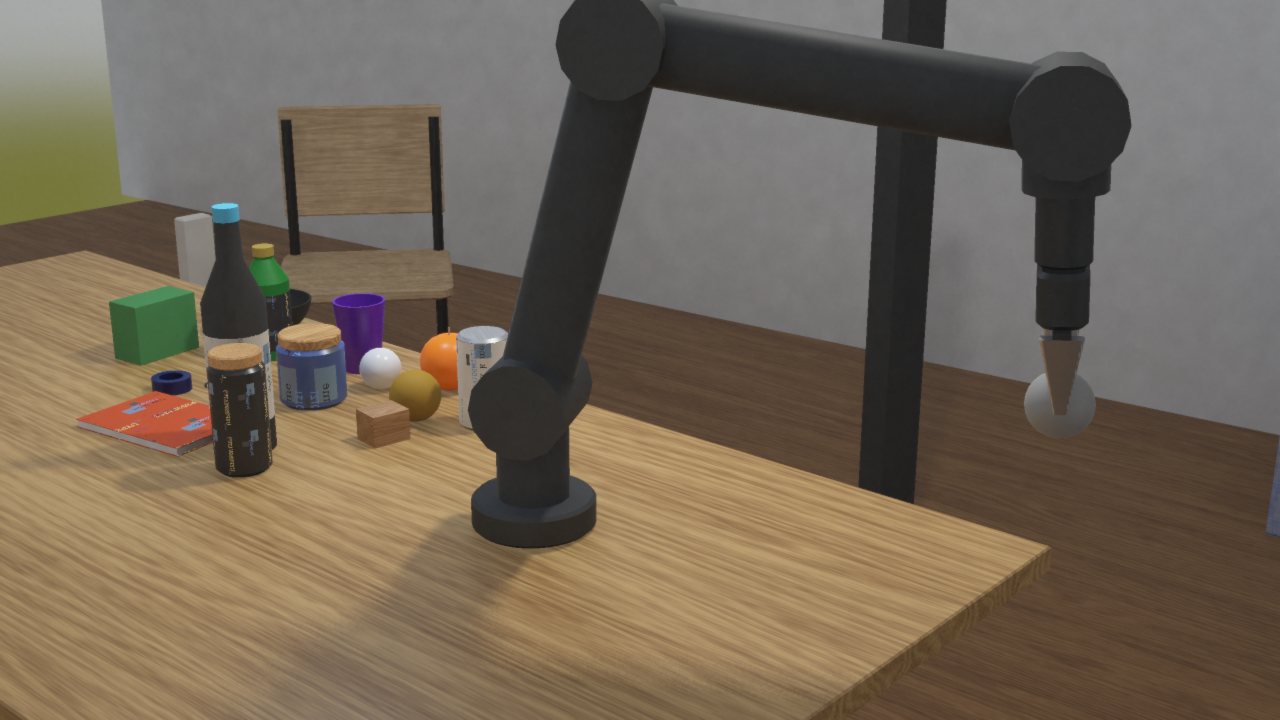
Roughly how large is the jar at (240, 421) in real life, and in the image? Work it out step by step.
Actual span: about 15.6 cm
Endpoints: (233, 343), (245, 476)
Span in the image = sqrt((245 - 233)^2 + (476 - 343)^2) = 134 px
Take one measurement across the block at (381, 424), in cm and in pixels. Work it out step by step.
Actual span: about 6.5 cm
Endpoints: (357, 430), (409, 418)
Span in the image = sqrt((409 - 357)^2 + (430 - 418)^2) = 53 px
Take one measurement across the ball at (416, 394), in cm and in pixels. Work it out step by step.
Actual span: about 6.6 cm
Endpoints: (397, 376), (435, 411)
Span in the image = sqrt((435 - 397)^2 + (411 - 376)^2) = 52 px
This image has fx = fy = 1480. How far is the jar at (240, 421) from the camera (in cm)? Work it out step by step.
Distance = focal length * actual span / span in the image = 1480 * 15.6 / 134 = 172.3 cm
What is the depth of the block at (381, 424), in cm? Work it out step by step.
Distance = focal length * actual span / span in the image = 1480 * 6.5 / 53 = 181.5 cm
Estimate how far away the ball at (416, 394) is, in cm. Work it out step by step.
Distance = focal length * actual span / span in the image = 1480 * 6.6 / 52 = 187.8 cm
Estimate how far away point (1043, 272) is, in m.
1.375
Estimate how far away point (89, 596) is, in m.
1.449
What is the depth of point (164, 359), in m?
2.153
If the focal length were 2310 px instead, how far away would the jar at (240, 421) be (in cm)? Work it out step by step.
Distance = focal length * actual span / span in the image = 2310 * 15.6 / 134 = 268.9 cm
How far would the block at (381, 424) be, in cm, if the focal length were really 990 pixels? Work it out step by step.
Distance = focal length * actual span / span in the image = 990 * 6.5 / 53 = 121.4 cm
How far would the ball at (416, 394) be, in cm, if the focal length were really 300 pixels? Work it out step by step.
Distance = focal length * actual span / span in the image = 300 * 6.6 / 52 = 38.1 cm
